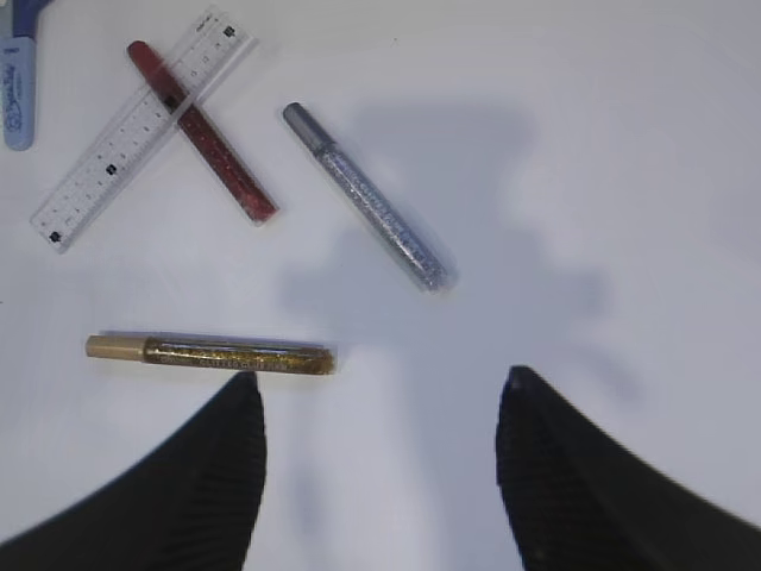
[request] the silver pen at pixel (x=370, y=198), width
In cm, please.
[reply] Around 1.5 cm across.
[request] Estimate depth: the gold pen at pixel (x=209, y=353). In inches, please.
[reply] Somewhere near 11.8 in.
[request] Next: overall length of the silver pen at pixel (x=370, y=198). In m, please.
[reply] 0.130 m, roughly.
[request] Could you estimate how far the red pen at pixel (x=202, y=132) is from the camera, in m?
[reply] About 0.320 m from the camera.
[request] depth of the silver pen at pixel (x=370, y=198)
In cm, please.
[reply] Looks like 30.5 cm.
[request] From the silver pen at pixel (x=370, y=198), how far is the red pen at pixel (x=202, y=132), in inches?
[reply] Estimated: 3.9 in.
